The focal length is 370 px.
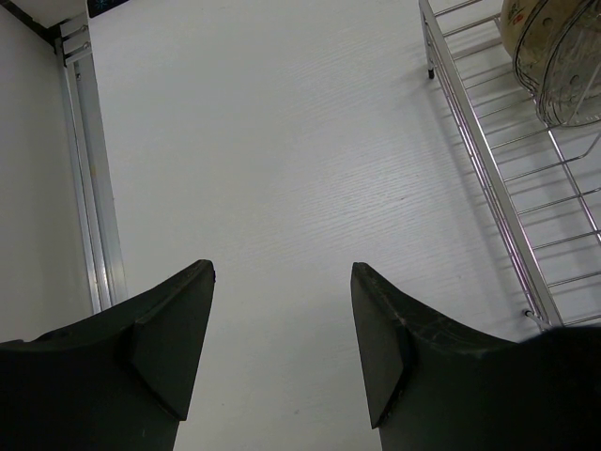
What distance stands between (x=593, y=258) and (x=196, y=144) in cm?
39.1

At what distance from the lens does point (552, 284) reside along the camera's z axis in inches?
11.80

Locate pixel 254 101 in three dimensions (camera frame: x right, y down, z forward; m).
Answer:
(-0.043, -0.139, 0.403)

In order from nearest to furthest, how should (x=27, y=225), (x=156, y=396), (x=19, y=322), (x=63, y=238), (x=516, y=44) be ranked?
1. (x=156, y=396)
2. (x=516, y=44)
3. (x=19, y=322)
4. (x=27, y=225)
5. (x=63, y=238)

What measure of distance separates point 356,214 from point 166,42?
31.8cm

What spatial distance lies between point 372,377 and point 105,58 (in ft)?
1.695

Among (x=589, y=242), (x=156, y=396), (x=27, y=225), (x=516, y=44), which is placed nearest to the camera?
(x=156, y=396)

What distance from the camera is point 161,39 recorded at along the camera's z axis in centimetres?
45.0

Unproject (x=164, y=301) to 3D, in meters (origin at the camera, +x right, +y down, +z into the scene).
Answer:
(-0.035, 0.019, 0.099)

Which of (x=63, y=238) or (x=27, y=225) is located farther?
(x=63, y=238)

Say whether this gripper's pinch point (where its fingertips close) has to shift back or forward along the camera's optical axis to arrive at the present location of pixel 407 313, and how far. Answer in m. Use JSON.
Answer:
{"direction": "back", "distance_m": 0.059}

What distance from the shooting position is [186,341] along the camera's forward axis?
116mm

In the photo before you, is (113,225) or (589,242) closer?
(589,242)

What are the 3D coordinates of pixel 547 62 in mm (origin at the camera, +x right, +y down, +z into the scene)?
(169, -111, 244)

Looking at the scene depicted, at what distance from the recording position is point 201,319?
135mm

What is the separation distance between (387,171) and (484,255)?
0.114 m

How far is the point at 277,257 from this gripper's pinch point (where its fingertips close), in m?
0.217

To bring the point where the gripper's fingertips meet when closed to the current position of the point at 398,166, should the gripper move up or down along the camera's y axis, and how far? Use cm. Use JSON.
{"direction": "up", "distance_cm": 7.6}

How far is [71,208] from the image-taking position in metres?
0.476

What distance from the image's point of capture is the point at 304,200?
36.9 cm

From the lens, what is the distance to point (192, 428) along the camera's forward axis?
358 mm

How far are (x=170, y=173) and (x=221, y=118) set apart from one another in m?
0.083

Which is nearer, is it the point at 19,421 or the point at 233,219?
the point at 19,421

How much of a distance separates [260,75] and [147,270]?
0.809ft

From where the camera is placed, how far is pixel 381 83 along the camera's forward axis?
371 mm

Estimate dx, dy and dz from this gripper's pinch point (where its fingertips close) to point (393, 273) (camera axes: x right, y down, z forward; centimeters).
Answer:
(9.7, 2.4, 18.7)

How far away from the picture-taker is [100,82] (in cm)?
46.3
